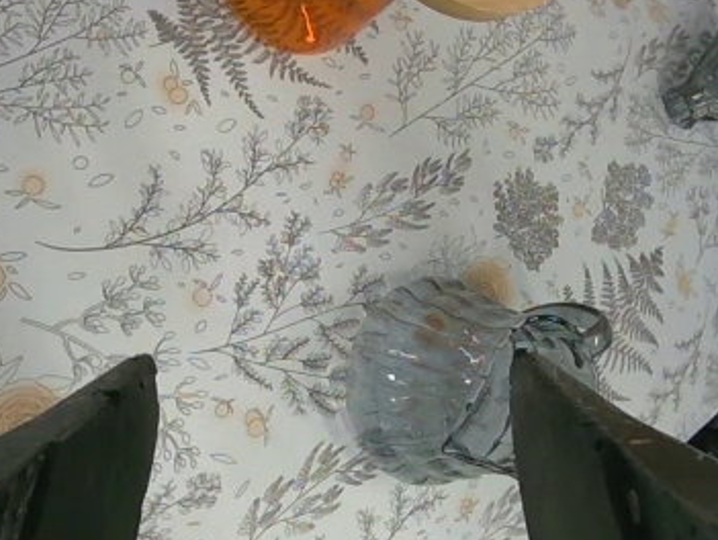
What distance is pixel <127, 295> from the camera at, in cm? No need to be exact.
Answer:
Its depth is about 35 cm.
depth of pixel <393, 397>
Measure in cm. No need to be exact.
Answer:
39 cm.
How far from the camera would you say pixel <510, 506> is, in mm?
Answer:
Around 484 mm.
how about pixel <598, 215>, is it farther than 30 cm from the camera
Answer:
Yes
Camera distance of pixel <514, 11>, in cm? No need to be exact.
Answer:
Maybe 29 cm.
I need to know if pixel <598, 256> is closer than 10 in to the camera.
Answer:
No
